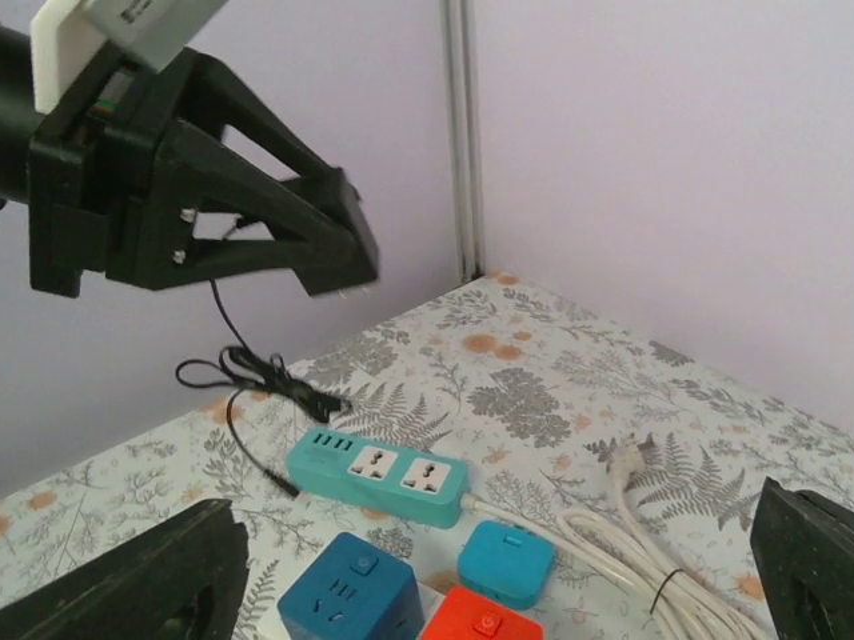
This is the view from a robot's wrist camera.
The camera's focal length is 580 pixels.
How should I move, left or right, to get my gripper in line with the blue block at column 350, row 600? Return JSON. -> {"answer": "left"}
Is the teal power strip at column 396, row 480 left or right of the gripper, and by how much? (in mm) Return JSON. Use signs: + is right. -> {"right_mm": -96}
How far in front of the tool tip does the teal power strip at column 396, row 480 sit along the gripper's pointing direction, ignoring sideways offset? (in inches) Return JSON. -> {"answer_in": 11.8}
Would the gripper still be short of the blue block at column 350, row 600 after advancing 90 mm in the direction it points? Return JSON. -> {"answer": true}
